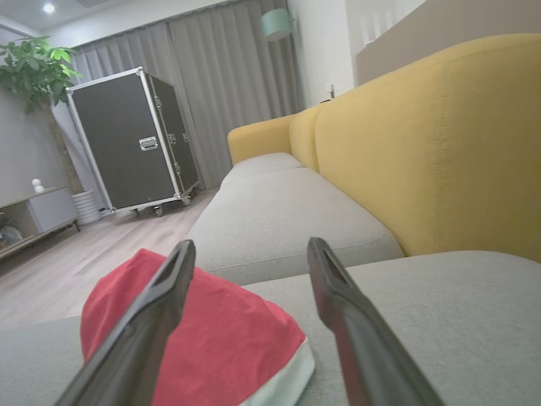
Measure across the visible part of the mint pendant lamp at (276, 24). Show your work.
Actual span ≈ 28.7 cm
Edges: (261, 27), (290, 22)
Apparent span = √((290 - 261)² + (27 - 22)²) = 29 px
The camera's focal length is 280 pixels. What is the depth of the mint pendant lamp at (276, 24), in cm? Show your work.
Depth = focal length × actual span / apparent span = 280 × 28.7 / 29 = 277.1 cm
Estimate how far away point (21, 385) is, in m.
0.313
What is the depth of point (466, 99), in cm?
44.7
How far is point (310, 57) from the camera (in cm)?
259.3
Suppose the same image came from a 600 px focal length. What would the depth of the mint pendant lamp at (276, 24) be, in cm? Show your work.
Depth = focal length × actual span / apparent span = 600 × 28.7 / 29 = 593.8 cm
